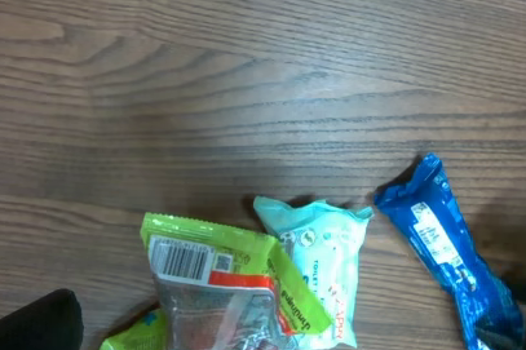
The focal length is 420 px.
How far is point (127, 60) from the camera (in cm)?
29.5
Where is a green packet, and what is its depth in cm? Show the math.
Location: (241, 306)
Opposite edges: (160, 305), (321, 305)
Apparent span = 321 - 160 = 161 px
Real span ≈ 9.5 cm
Distance = focal length * real span / apparent span = 420 * 9.5 / 161 = 24.8 cm
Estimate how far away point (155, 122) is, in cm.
30.3
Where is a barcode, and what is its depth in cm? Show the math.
Location: (181, 260)
Opposite edges: (153, 256), (209, 266)
Apparent span = sqrt((209 - 153)^2 + (266 - 256)^2) = 57 px
Real span ≈ 3.3 cm
Distance = focal length * real span / apparent span = 420 * 3.3 / 57 = 24.3 cm
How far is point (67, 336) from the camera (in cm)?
8.5
